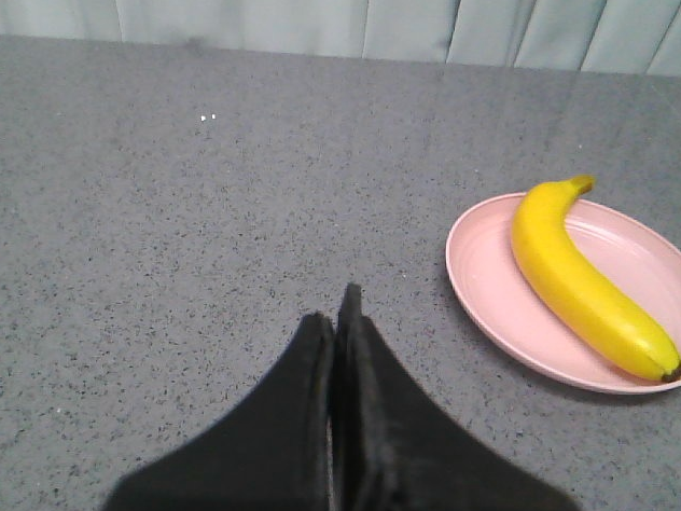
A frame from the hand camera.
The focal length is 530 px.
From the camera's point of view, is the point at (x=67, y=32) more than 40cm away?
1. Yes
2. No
1
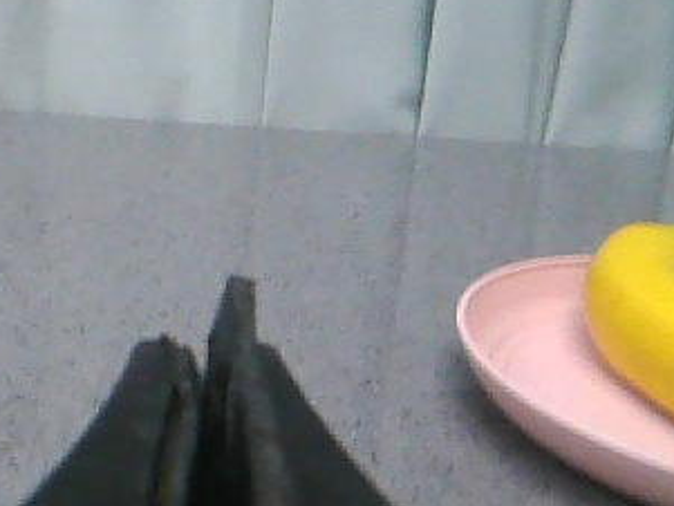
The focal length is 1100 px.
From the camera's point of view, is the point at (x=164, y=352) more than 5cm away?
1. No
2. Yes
2
